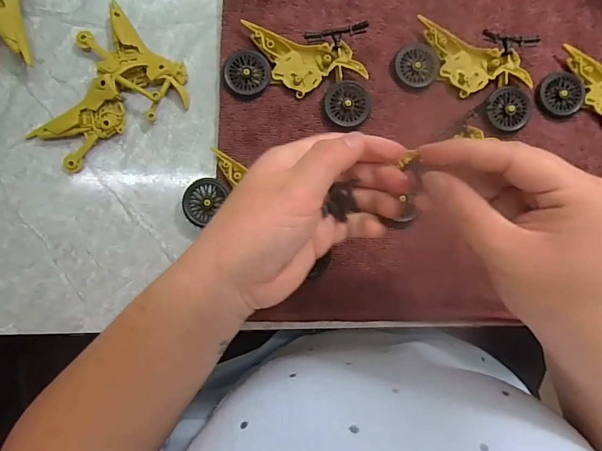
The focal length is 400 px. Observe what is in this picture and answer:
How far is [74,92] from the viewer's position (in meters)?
0.295

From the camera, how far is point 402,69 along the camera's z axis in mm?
335

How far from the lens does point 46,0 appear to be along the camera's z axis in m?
0.294

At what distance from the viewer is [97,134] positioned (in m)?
0.292

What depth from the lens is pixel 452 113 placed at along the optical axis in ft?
1.132

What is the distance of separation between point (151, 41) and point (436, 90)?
0.241 metres

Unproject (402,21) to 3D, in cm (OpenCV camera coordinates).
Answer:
(8.5, -17.5, 34.0)

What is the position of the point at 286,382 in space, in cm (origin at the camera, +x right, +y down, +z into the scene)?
(-1.1, 9.9, 26.3)

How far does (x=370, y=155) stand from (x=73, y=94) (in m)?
0.236

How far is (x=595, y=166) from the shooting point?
36.4 centimetres

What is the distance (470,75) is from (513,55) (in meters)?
0.039

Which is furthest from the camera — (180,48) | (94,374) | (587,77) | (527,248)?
(587,77)

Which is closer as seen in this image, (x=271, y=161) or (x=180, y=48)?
(x=271, y=161)

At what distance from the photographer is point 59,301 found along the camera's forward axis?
29.0cm

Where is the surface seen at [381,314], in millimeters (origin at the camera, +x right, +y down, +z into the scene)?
(61, 69, 332)

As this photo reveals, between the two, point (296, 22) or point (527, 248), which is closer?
point (527, 248)

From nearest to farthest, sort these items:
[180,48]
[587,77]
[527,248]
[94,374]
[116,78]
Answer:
[527,248] → [94,374] → [116,78] → [180,48] → [587,77]

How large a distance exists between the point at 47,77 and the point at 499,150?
0.322m

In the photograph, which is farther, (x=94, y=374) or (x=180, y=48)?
(x=180, y=48)

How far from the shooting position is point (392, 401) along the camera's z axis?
0.826 feet

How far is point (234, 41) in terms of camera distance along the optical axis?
0.314 meters

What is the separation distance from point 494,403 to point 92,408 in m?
0.230

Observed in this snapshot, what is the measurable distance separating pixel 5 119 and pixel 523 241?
35.9 cm
